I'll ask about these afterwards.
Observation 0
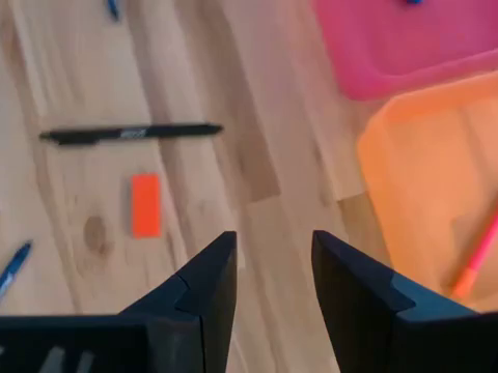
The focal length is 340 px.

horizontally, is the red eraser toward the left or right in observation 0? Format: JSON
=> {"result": "left"}
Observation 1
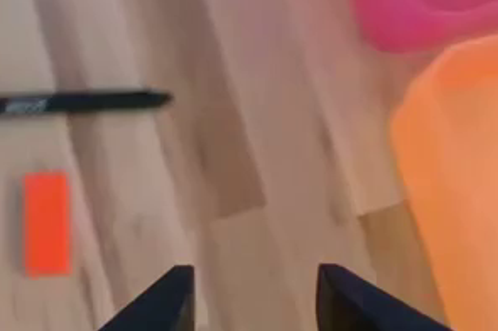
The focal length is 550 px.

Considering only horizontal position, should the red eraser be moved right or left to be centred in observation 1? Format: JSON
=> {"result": "right"}
